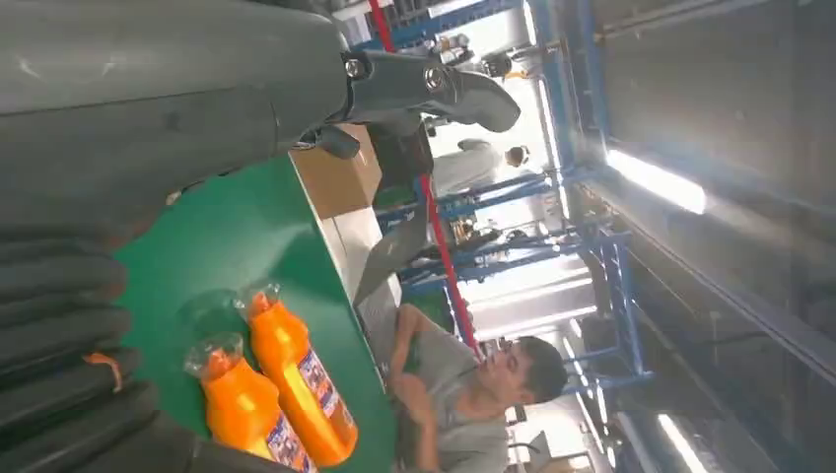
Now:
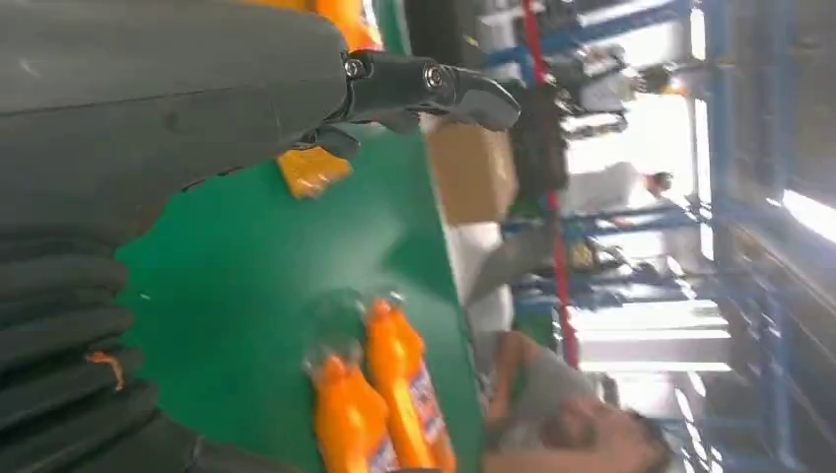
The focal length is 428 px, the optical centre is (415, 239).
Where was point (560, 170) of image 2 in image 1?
[427, 155]
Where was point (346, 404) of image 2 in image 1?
[236, 394]
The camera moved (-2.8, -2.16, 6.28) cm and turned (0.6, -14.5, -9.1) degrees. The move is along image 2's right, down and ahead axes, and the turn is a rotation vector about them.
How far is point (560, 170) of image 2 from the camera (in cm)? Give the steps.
Same point in image 1: (427, 155)
Lens distortion: small
With the camera's turn undone = (427, 155) rotated by (-0.6, 14.5, 9.1) degrees = (552, 168)
Shift in x = 552 − 560 = -8 px, too small to triangulate
Estimated depth ≈ 194.6 cm
